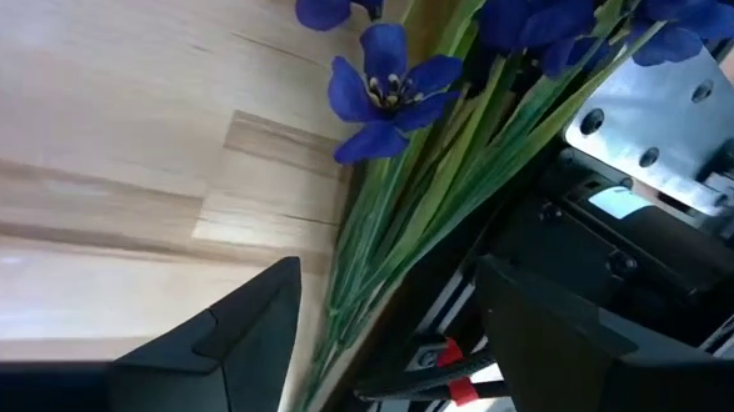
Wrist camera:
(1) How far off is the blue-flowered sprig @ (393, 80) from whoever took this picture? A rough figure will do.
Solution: 11 cm
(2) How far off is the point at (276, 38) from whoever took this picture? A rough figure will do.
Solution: 10 cm
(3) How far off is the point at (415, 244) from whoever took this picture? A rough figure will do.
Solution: 14 cm
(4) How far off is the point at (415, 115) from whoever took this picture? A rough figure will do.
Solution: 11 cm
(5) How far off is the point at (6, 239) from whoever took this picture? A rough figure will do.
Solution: 10 cm
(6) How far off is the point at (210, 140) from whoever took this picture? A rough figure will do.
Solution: 11 cm
